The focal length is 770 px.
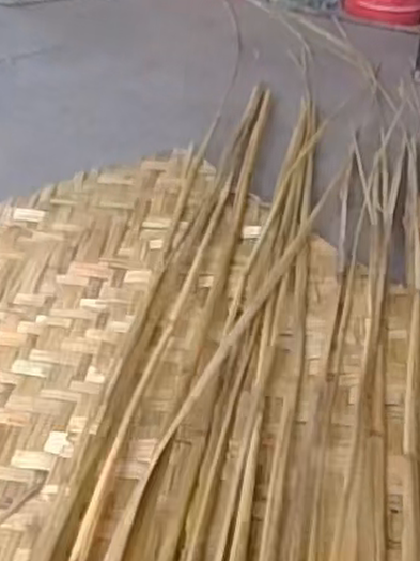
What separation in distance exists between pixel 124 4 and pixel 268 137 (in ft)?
2.543

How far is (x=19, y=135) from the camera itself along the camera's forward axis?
4.582 ft

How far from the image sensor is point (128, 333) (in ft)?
3.158

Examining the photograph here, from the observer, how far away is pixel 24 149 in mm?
1362

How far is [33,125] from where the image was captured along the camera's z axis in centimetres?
142.8

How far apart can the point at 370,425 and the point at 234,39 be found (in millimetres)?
1142

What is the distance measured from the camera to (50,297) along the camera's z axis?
102.5cm

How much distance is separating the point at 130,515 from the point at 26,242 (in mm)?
512

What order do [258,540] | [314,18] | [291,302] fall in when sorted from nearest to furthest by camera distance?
[258,540] < [291,302] < [314,18]

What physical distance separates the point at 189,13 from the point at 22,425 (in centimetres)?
127.4

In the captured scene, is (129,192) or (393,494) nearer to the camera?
(393,494)

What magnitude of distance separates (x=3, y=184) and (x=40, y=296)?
327 millimetres

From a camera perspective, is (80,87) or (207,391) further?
(80,87)

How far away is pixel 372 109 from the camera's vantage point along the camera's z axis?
1.439m

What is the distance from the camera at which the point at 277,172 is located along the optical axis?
49.53 inches

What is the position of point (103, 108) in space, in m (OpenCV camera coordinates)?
(-0.195, -0.318, 1.469)

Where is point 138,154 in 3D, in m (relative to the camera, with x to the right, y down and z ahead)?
(-0.118, -0.211, 1.323)

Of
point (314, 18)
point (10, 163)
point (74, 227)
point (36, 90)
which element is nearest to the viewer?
point (74, 227)

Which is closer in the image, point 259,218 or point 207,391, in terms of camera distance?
point 207,391

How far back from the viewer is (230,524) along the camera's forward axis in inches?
28.81

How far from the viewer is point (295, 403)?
0.854 meters

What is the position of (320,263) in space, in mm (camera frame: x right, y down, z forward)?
(153, -23, 1063)

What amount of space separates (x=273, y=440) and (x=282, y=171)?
568 millimetres
